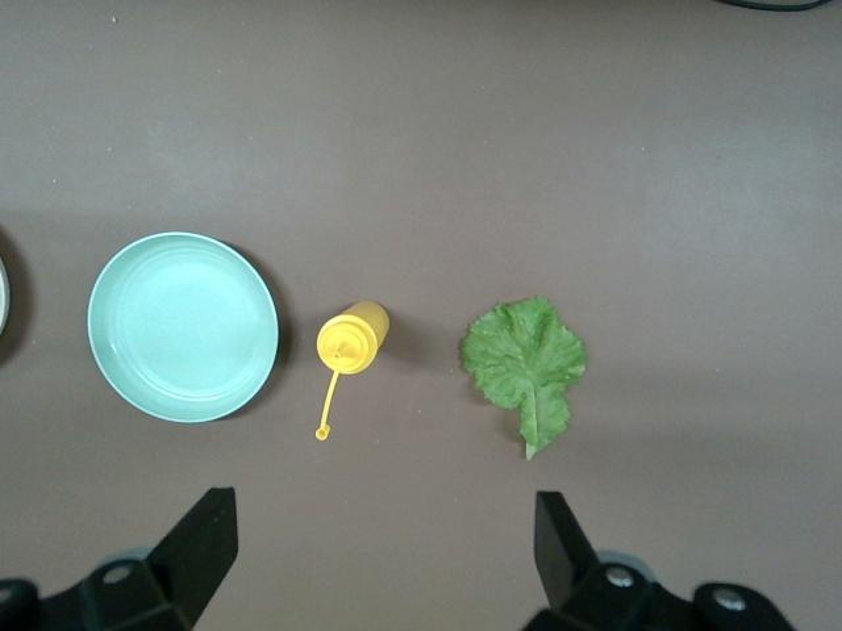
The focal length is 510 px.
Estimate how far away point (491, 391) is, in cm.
53.2
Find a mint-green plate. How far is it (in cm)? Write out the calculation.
Pixel: (182, 318)
Opposite edges: (88, 327), (278, 327)
Apparent span = 278 - 88 = 190 px
Physical span: about 19.8 cm
Depth = focal length * physical span / apparent span = 510 * 19.8 / 190 = 53.1 cm
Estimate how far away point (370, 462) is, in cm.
56.2
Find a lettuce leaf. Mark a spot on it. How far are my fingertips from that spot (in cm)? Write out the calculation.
Where the fingertips would meet: pixel (390, 502), depth: about 16.4 cm
Lettuce leaf: pixel (524, 358), depth: about 53.2 cm
Forward = object depth - fingertip depth = 53.2 - 16.4 = 36.8 cm
Right of the fingertips: about 11.5 cm
Down from the fingertips: about -1.7 cm
Distance = sqrt(forward^2 + right^2 + down^2) = sqrt(36.8^2 + 11.5^2 + (-1.7)^2) = 38.6 cm
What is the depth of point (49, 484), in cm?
57.8
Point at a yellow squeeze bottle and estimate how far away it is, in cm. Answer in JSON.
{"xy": [349, 342], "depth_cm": 38.9}
